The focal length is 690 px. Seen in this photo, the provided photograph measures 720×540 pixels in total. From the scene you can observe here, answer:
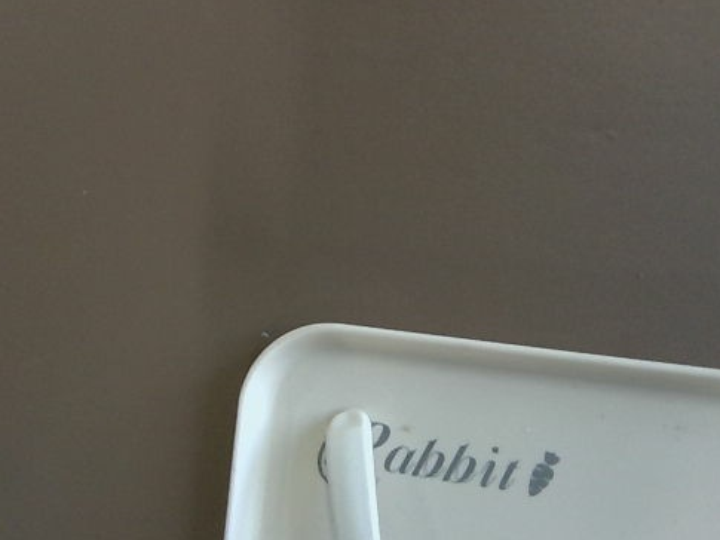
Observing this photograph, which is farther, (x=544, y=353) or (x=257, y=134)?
(x=257, y=134)

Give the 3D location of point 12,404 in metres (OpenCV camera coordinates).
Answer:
(-0.146, 0.056, 0.291)

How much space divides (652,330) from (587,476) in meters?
0.057

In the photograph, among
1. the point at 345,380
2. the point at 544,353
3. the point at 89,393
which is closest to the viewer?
the point at 544,353

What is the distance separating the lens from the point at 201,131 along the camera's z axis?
279mm

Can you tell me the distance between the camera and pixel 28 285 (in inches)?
11.50

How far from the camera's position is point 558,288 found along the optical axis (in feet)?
0.807

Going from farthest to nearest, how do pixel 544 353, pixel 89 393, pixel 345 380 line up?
pixel 89 393 > pixel 345 380 > pixel 544 353

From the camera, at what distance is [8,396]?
0.292 meters

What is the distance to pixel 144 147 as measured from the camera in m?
0.284

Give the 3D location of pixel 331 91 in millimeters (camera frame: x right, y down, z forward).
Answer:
(-11, -69, 268)

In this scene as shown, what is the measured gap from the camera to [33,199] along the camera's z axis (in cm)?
29.4

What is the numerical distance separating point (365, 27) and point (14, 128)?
6.12 inches

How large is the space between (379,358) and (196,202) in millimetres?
97

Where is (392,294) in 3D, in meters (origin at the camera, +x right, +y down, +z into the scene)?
(0.012, 0.009, 0.259)

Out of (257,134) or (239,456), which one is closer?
(239,456)

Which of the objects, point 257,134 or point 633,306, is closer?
point 633,306

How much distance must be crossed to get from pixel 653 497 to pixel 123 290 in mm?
216

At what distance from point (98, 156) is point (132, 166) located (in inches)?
0.64

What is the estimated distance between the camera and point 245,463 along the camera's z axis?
25.5 centimetres

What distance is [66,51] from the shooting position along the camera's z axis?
0.294 m

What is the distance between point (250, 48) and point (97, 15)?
2.74 inches

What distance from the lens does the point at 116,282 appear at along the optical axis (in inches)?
11.16
